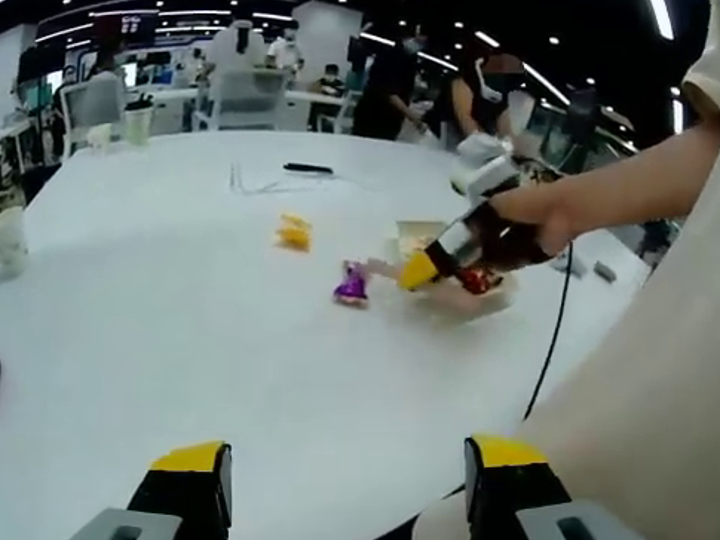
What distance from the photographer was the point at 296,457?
0.678ft

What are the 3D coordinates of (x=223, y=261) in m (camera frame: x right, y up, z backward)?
(-0.175, 0.013, -0.380)

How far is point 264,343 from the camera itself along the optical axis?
0.29 meters

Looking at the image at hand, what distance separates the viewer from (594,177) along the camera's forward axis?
235mm

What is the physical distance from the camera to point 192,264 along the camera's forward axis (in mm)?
360

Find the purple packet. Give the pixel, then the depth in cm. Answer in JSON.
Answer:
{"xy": [349, 287], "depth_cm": 37.4}

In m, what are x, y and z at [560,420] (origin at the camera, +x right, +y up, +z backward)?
(0.242, -0.171, -0.288)

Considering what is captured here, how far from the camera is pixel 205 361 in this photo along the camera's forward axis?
0.26m

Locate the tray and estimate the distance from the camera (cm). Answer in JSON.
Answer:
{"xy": [492, 294], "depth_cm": 46.4}

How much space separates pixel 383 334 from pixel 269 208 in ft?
1.04

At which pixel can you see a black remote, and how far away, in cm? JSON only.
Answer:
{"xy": [306, 168], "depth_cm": 71.3}

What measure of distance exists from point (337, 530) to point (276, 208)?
0.49 meters

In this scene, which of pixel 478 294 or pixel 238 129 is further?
pixel 238 129

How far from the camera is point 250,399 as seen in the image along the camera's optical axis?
0.780 ft

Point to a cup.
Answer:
(8, 235)

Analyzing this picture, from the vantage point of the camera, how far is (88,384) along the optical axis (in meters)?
0.19

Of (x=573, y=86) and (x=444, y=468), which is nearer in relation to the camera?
(x=444, y=468)

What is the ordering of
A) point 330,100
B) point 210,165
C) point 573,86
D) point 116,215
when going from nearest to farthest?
point 116,215, point 210,165, point 330,100, point 573,86

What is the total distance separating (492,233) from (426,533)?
28.5 cm

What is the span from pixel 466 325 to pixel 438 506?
0.24 m

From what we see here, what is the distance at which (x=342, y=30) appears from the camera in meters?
4.39
